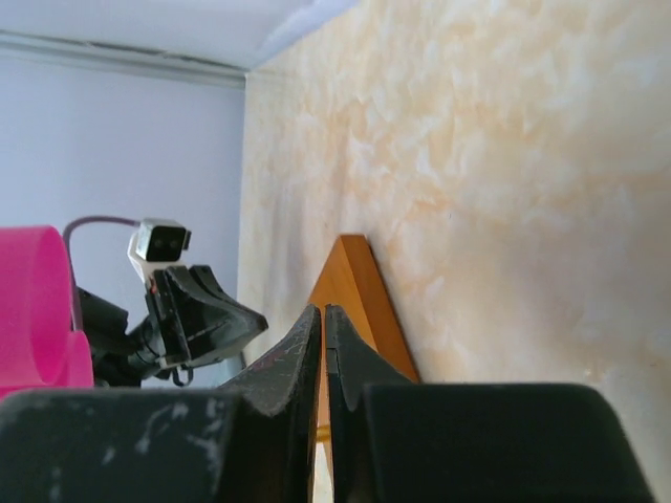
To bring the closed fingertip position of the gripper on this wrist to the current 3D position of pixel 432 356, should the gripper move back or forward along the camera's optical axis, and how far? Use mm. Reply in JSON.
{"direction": "forward", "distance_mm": 60}

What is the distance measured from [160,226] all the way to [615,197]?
39.5 cm

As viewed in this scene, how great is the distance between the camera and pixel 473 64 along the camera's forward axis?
0.180 m

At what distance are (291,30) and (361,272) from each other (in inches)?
11.94

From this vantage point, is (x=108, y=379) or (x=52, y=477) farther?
(x=108, y=379)

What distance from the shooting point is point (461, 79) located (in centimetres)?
18.7

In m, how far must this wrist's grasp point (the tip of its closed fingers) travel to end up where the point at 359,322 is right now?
0.094

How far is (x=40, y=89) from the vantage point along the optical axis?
631 millimetres

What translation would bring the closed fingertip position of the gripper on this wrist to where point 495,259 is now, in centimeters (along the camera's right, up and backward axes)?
(7.0, 1.8, -2.0)

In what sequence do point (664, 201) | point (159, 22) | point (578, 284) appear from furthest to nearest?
point (159, 22) > point (578, 284) > point (664, 201)

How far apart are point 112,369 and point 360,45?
1.314ft

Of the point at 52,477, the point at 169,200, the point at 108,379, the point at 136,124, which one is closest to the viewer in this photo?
the point at 52,477

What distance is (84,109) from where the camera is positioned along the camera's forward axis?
2.166 ft

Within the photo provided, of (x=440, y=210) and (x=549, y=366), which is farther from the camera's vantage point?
(x=440, y=210)

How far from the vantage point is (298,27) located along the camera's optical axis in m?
0.401

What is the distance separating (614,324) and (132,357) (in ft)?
1.427

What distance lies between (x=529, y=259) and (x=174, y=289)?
33.5cm

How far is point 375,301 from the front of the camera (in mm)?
238

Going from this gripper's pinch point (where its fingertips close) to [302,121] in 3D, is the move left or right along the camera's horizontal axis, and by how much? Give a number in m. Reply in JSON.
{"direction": "left", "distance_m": 0.029}

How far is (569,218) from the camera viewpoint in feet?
0.451

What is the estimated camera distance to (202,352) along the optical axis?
37.9cm

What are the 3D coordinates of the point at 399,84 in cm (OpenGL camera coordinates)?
(3.7, 9.8, -23.6)

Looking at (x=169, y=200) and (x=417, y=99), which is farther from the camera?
(x=169, y=200)

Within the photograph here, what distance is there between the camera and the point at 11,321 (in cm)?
18.2

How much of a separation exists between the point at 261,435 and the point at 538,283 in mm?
133

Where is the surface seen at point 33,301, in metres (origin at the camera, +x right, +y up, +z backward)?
(-0.153, -0.023, -0.205)

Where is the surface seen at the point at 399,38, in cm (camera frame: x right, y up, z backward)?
(3.7, 12.5, -23.5)
